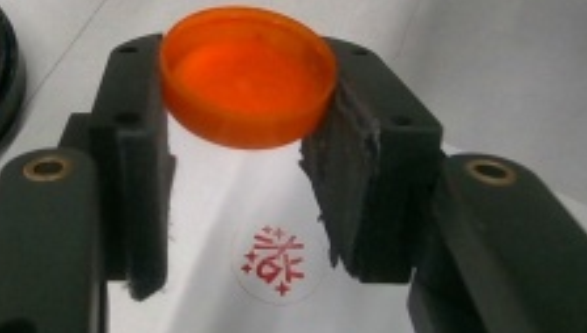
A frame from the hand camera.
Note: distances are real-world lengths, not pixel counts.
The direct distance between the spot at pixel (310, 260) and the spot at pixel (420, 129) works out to 78 millimetres.
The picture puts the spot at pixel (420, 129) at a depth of 75 millimetres.
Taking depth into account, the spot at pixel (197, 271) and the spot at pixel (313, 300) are 29 millimetres apart.
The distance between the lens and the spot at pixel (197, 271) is 141 millimetres.
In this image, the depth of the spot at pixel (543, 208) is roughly 72 millimetres.
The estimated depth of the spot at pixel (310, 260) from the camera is 147 millimetres.
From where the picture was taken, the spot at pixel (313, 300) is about 143 millimetres away.
